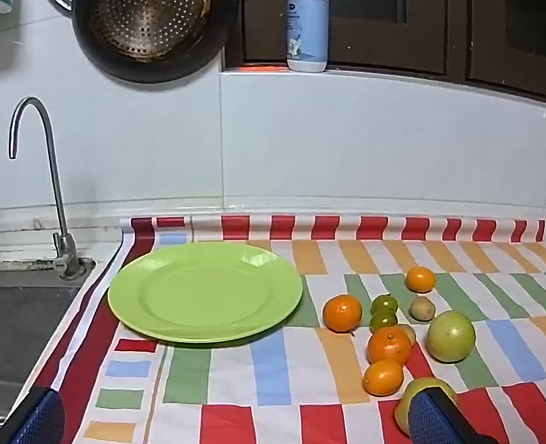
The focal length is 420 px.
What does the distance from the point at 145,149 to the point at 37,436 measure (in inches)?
21.88

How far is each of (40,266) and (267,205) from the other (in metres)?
0.36

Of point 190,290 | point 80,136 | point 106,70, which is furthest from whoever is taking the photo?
point 80,136

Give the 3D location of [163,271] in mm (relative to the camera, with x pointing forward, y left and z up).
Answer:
(511, 138, -61)

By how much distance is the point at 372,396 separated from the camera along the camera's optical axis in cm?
33.1

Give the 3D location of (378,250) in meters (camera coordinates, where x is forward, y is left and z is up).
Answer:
(0.610, -0.159, -0.040)

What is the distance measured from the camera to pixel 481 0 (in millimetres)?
595

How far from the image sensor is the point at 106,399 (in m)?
0.31

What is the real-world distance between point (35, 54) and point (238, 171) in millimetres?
364

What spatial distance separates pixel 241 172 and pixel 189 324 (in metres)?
0.28

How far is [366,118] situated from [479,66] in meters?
0.26

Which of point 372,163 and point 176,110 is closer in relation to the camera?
point 176,110

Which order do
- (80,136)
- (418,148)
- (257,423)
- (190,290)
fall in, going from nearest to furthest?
(257,423) → (190,290) → (80,136) → (418,148)

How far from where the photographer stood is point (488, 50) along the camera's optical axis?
2.064 feet

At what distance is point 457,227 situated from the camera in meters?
0.65

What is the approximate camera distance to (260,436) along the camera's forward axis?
287 millimetres

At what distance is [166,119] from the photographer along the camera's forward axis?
22.81 inches

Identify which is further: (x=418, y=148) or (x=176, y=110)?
(x=418, y=148)

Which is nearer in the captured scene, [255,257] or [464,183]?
[255,257]

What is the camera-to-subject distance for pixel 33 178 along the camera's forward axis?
590 mm

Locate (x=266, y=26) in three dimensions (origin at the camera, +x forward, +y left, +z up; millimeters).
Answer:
(605, 4, 308)

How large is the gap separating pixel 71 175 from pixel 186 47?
269mm

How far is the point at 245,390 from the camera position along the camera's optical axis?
33.5 centimetres
